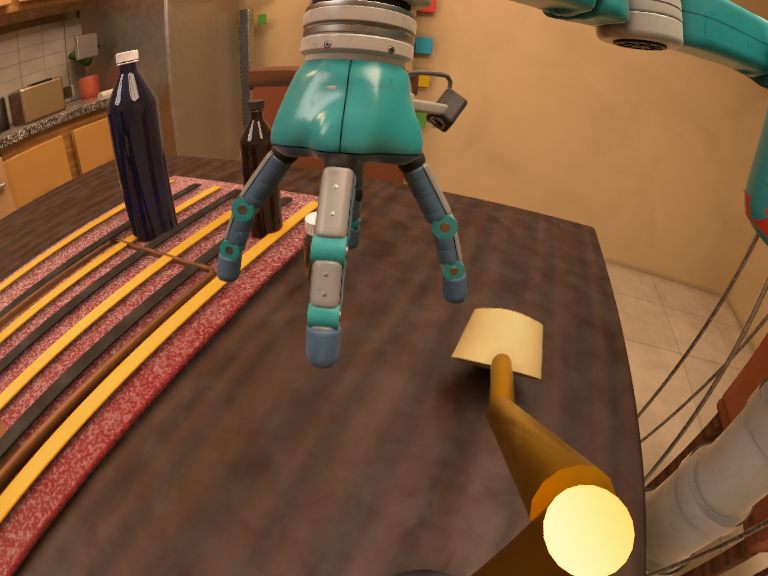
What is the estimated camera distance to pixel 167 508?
245 mm

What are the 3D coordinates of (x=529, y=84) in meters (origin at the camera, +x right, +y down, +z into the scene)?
(0.800, -1.119, 1.824)

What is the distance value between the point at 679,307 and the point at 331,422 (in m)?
2.374

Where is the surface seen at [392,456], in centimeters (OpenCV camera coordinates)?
(0.7, 14.4, 31.0)

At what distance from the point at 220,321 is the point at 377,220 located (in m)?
0.343

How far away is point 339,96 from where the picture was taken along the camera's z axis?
0.160m

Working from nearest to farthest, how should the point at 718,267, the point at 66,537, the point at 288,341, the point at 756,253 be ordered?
1. the point at 66,537
2. the point at 288,341
3. the point at 756,253
4. the point at 718,267

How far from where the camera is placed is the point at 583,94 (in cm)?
174.1

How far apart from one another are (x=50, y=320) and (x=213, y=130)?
2.215 m

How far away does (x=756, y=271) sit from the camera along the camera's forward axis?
1630mm

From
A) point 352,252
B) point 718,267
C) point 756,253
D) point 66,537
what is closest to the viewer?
point 66,537

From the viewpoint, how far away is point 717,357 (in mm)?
1506

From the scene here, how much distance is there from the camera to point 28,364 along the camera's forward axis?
32.3 centimetres

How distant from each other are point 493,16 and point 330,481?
222.6cm

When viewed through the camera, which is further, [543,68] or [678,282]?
[678,282]

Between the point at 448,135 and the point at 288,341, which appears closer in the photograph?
the point at 288,341

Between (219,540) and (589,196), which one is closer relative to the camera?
(219,540)

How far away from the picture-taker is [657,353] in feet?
5.045

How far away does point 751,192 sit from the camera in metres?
0.301

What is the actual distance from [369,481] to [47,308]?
1.642ft

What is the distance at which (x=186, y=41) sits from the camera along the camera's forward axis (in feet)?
5.601

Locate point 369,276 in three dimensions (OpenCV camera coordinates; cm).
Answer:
(-2.0, -1.6, 52.8)

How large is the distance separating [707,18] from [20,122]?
2479mm
